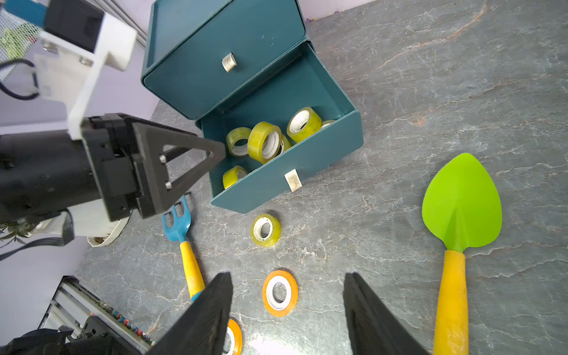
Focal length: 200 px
With the gripper as reference, the green trowel at pixel (462,218) sits to the right.
In the eye-in-hand camera, the up/down gap between the gripper's aim and the drawer at pixel (298,85) is 2.5 inches up.
From the hand's current position, the drawer at pixel (298,85) is to the right.
The forward offset of the drawer at pixel (298,85) from the gripper's fingertips along the gripper's pointing direction is 10.1 inches.
